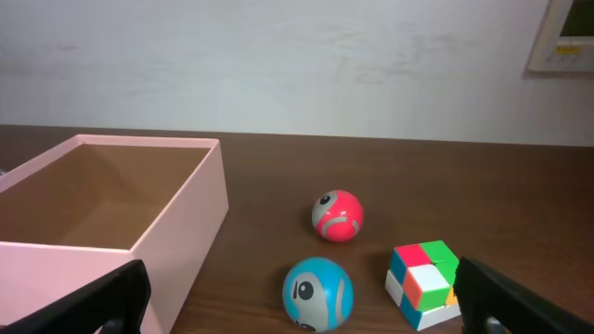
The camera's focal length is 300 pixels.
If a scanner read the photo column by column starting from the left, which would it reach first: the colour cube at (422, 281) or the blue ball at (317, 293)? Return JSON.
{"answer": "the blue ball"}
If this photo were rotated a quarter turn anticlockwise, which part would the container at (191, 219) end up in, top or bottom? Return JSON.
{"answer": "bottom"}
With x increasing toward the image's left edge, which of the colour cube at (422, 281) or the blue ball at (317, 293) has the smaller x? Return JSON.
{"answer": "the colour cube"}
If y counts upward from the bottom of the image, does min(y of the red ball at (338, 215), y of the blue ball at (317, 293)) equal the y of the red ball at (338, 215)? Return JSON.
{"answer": "no"}
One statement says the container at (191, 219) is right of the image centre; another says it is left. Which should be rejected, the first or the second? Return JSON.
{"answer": "the first"}
